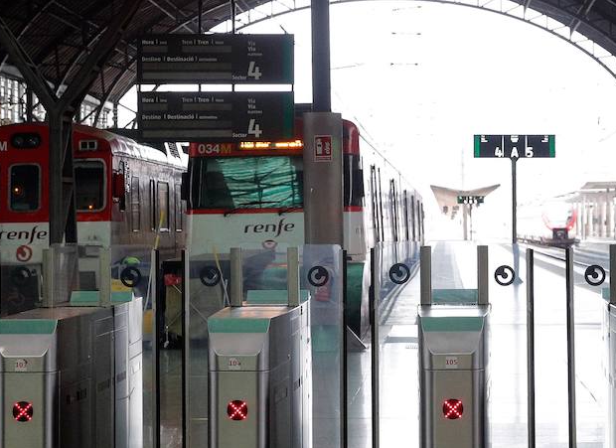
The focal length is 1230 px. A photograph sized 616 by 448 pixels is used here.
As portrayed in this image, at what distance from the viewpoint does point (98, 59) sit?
43.3 ft

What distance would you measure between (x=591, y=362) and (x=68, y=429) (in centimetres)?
929

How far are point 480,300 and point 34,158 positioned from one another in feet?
43.1

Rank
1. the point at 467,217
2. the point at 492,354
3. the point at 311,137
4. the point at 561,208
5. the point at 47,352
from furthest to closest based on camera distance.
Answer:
the point at 467,217 > the point at 561,208 > the point at 492,354 > the point at 311,137 > the point at 47,352

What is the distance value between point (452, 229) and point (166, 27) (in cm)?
1757

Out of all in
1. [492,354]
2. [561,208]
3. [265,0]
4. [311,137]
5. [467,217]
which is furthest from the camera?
[265,0]

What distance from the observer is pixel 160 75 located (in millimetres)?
14794

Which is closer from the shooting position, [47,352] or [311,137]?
[47,352]

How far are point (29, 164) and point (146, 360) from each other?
4649mm

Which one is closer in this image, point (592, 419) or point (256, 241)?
point (592, 419)

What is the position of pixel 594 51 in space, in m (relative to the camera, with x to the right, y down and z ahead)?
(11.90, -7.19, 50.05)

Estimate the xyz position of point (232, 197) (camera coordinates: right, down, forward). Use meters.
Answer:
(-1.04, -0.38, 17.24)

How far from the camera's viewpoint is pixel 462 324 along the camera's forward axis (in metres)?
5.60

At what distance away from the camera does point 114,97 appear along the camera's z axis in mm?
49343

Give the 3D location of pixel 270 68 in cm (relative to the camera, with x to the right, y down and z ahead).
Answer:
(-44, -189, 1488)

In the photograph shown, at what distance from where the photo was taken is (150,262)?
831cm

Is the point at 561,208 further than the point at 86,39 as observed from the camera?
No

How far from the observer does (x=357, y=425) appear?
990cm

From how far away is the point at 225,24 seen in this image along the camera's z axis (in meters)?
54.5

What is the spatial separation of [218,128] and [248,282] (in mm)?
5176

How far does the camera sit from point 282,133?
15478 mm

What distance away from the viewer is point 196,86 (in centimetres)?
1586

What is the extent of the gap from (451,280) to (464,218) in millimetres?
27944
